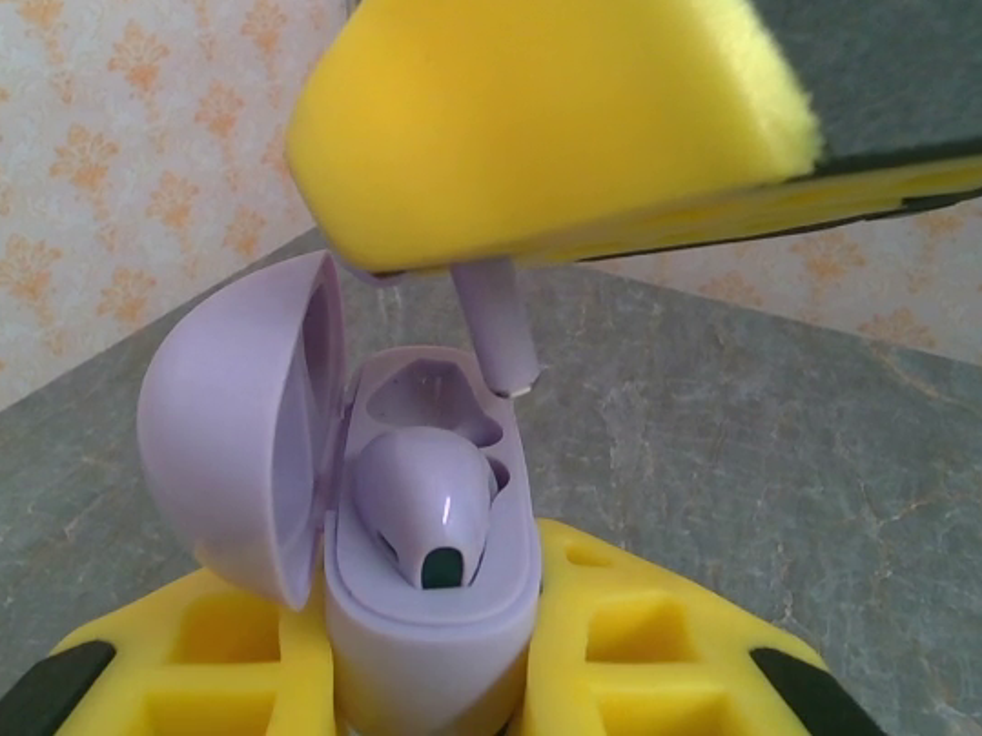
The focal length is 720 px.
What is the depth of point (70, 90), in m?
0.537
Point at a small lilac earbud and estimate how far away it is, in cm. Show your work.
Position in the image: (421, 480)
Edge pixels: (424, 427), (424, 587)
Size in pixels = 587 - 427 = 160 px
Real size ≈ 1.5 cm
Depth = focal length × real size / size in pixels = 720 × 1.5 / 160 = 6.8 cm
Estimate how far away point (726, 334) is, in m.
0.595
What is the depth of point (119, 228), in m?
0.601
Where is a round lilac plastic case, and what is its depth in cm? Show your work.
Position in the image: (272, 454)
Edge pixels: (195, 308), (524, 660)
Size in pixels = √((524 - 195)² + (660 - 308)²) = 482 px
Real size ≈ 4.6 cm
Depth = focal length × real size / size in pixels = 720 × 4.6 / 482 = 6.9 cm
